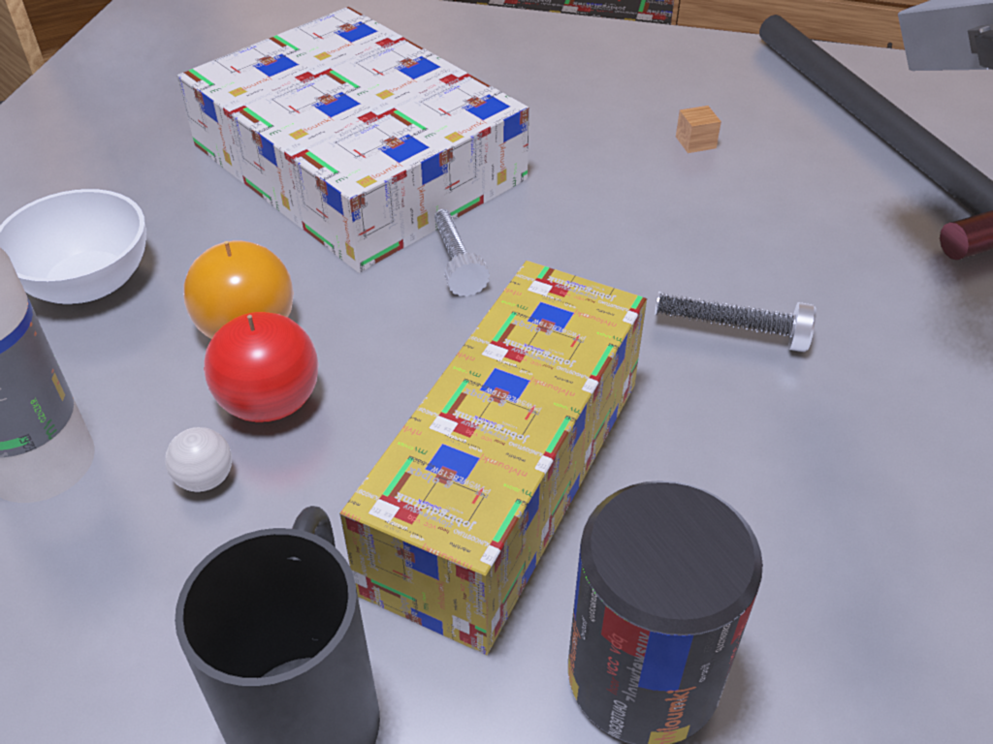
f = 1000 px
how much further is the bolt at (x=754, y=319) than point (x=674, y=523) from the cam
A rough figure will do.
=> Approx. 22 centimetres.
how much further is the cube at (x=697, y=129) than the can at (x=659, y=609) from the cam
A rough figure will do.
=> Approx. 39 centimetres.
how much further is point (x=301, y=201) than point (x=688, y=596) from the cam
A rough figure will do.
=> Approx. 31 centimetres.
